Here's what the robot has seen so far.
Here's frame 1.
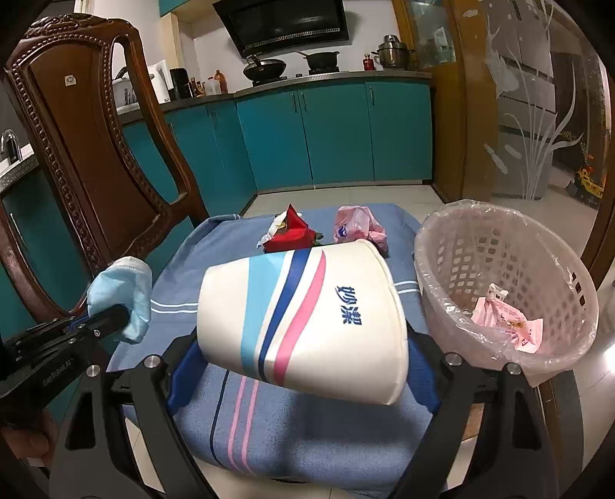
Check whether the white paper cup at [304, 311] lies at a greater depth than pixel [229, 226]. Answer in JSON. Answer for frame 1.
{"value": false}

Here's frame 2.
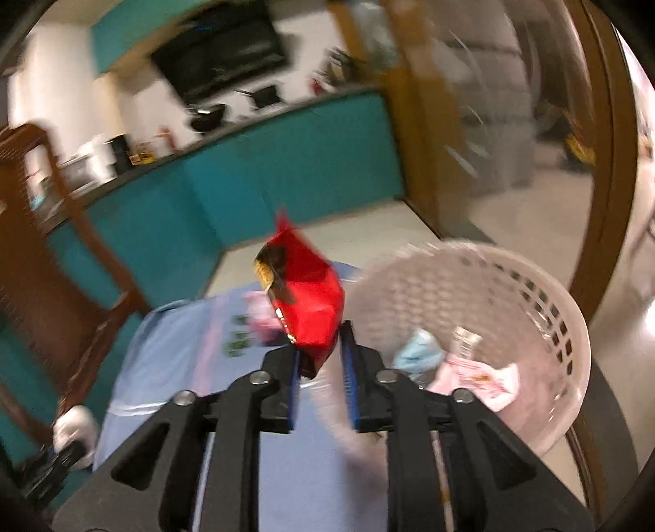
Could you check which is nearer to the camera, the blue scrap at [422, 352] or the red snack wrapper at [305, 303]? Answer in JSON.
{"value": "red snack wrapper"}

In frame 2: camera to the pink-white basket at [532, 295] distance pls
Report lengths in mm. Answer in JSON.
{"value_mm": 212}

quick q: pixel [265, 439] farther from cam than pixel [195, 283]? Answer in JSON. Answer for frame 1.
{"value": false}

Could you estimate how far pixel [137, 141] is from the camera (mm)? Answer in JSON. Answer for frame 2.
{"value_mm": 1376}

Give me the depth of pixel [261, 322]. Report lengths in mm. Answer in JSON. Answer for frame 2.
{"value_mm": 292}

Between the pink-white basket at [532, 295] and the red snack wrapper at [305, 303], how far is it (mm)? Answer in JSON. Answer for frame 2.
{"value_mm": 267}

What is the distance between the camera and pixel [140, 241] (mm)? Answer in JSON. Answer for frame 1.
{"value_mm": 312}

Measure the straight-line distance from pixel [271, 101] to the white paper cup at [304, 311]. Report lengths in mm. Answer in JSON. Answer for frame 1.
{"value_mm": 1531}

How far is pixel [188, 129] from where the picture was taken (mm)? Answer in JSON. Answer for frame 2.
{"value_mm": 1560}

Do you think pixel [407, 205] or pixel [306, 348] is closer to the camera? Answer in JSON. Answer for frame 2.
{"value": "pixel [306, 348]"}

